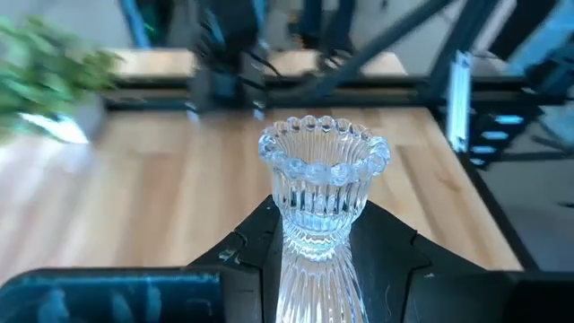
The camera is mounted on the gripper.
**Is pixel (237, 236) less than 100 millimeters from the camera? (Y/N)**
Y.

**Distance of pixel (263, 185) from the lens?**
Around 40.3 centimeters.

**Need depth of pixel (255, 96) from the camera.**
Around 48.1 centimeters.

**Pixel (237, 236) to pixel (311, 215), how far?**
Around 2.6 centimeters.

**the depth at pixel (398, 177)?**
Around 42.8 centimeters.

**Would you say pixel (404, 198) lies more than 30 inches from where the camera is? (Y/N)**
N.

